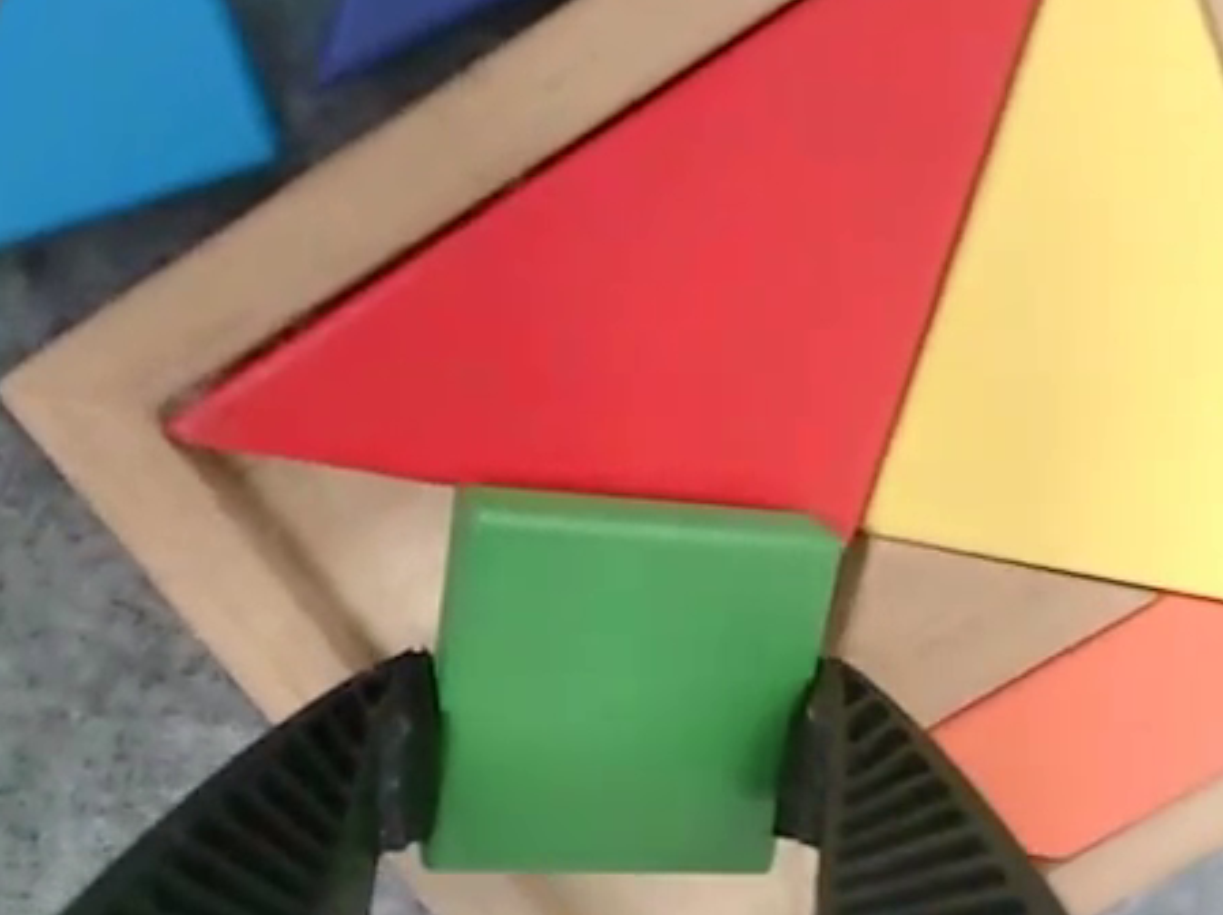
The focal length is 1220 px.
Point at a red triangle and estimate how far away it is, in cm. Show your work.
Location: (657, 284)
Endpoints: (613, 122), (863, 503)
Size in pixels = sqrt((863 - 613)^2 + (503 - 122)^2) = 456 px
True size: about 4.7 cm
Distance = focal length * true size / size in pixels = 1220 * 4.7 / 456 = 12.6 cm
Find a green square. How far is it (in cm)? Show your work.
Location: (630, 644)
Endpoints: (434, 676), (795, 706)
Size in pixels = sqrt((795 - 434)^2 + (706 - 676)^2) = 362 px
True size: about 3.7 cm
Distance = focal length * true size / size in pixels = 1220 * 3.7 / 362 = 12.5 cm
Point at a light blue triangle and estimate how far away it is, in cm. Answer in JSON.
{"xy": [85, 72], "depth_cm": 10.8}
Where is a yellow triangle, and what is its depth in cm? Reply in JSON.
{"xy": [1118, 311], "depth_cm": 12.9}
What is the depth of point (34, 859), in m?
0.141
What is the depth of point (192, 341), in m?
0.116
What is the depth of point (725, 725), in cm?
12.7
